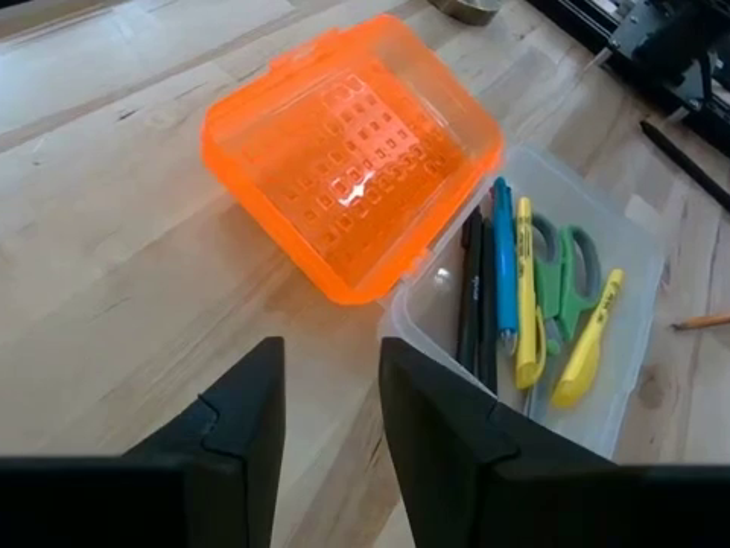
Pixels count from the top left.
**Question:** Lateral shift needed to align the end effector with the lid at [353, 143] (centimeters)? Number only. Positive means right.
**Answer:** 3.1

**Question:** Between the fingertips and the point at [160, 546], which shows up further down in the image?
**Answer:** the point at [160, 546]

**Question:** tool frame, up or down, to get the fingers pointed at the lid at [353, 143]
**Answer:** up

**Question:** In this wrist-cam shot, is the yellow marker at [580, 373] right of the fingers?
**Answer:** yep

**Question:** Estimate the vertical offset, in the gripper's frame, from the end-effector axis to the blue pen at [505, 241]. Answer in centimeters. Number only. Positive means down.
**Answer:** 3.4

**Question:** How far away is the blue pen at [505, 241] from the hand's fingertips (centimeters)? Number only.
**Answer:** 26.5

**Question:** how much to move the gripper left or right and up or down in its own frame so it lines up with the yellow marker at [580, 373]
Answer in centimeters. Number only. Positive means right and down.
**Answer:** 16.5, 10.1

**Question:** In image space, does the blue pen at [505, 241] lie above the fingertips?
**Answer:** yep

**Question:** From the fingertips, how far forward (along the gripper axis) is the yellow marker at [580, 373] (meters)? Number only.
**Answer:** 0.166

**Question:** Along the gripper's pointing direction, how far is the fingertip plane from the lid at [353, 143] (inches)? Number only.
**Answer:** 10.3

